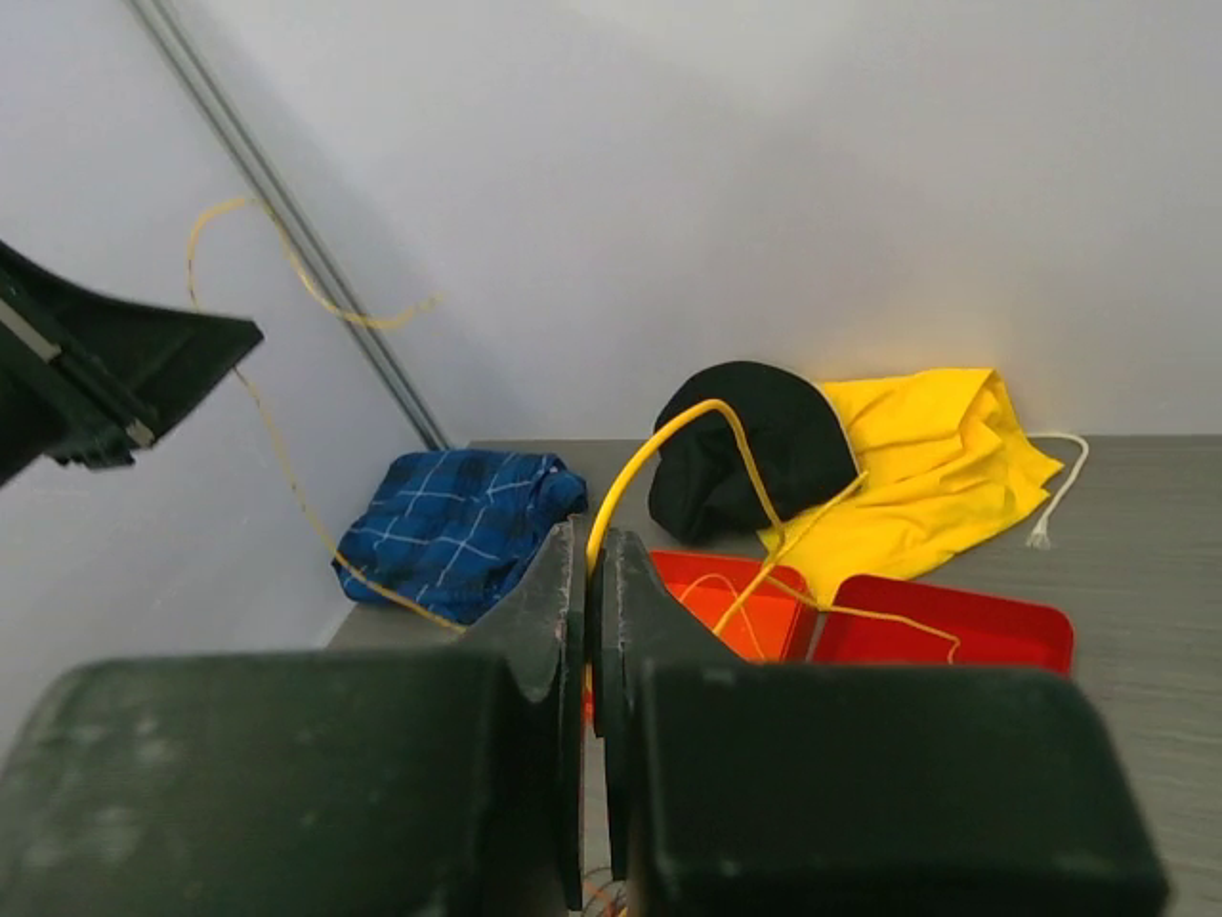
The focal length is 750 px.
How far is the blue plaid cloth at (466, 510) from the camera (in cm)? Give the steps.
Actual span ≈ 24.1 cm
Edges: (394, 589), (519, 453)
Span in the image = √((519 − 394)² + (589 − 453)²) = 185 px
Distance from the camera = focal length × actual span / span in the image = 750 × 24.1 / 185 = 97.7 cm
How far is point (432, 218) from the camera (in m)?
0.88
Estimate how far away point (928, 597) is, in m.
0.65
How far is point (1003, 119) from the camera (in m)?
0.59
